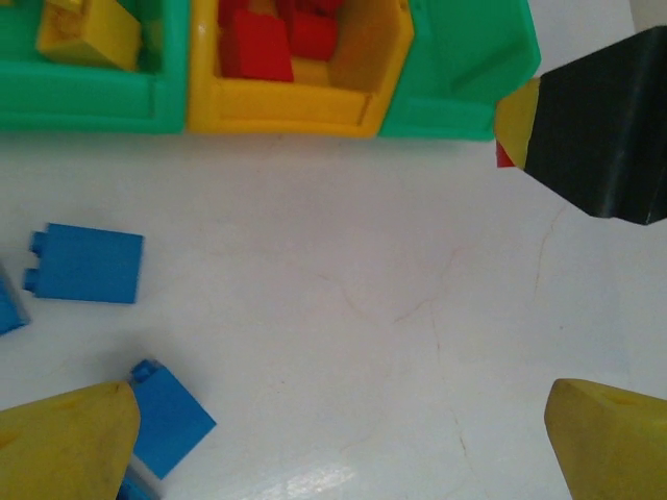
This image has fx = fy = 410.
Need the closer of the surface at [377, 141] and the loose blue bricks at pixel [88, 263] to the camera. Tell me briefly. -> Pretty sure it's the loose blue bricks at pixel [88, 263].
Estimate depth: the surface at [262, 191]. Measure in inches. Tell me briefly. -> 10.0 inches or so.
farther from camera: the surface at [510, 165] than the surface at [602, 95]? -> Yes
